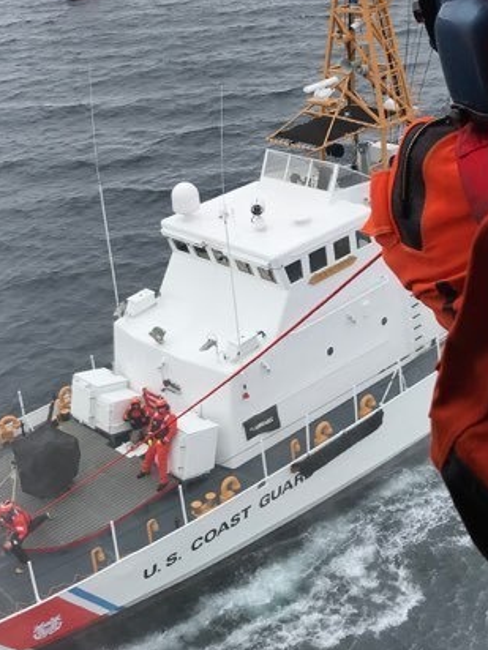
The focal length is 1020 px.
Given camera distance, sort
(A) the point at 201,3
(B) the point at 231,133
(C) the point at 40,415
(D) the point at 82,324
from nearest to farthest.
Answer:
1. (C) the point at 40,415
2. (D) the point at 82,324
3. (B) the point at 231,133
4. (A) the point at 201,3

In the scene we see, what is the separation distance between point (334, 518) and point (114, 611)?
3.38 meters

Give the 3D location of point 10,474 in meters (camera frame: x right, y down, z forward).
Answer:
(-3.02, 1.91, 13.59)

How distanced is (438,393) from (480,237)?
0.24 meters

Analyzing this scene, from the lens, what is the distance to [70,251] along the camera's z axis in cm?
2277

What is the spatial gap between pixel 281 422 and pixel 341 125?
4.99 m

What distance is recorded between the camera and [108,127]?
3030 cm

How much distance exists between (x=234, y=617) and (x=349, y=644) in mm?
1563

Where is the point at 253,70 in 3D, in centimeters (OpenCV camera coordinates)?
(30, -842, 3302)

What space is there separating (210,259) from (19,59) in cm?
2661

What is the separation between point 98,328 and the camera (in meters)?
19.3

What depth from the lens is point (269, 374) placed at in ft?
44.6

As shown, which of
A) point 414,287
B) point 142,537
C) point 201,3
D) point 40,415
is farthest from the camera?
point 201,3

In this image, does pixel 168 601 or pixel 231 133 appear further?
pixel 231 133

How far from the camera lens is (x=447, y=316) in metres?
2.09

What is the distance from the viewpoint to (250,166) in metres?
25.0

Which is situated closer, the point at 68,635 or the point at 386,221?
the point at 386,221

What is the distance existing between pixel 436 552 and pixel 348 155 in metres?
6.86

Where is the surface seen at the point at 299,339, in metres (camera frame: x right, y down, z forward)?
(0.74, 0.19, 13.64)

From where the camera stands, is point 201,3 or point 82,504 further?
point 201,3

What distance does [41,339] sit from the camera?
62.5 feet

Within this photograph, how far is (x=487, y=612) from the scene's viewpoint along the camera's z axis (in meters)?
12.2

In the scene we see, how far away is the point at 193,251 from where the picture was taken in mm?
14378
